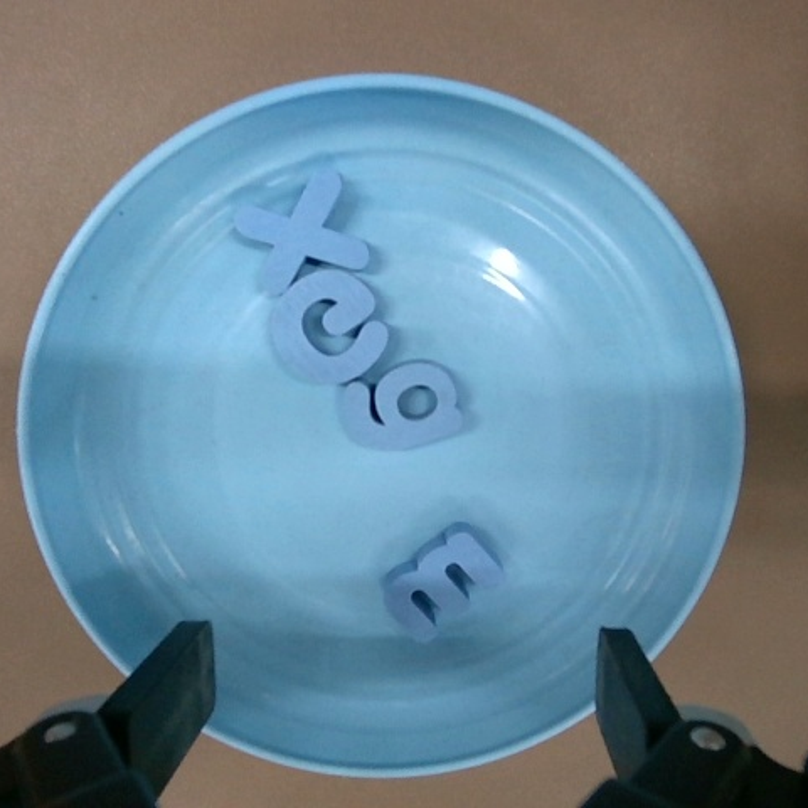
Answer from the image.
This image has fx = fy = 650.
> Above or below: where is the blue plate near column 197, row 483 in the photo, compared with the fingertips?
The blue plate near column 197, row 483 appears above the fingertips in the photo.
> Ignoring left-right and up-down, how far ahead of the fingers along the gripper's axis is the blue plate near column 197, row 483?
Close to 3.5 centimetres.
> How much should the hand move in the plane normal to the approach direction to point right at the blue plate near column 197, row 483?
Shift 6.5 centimetres to the left and 3.7 centimetres up.
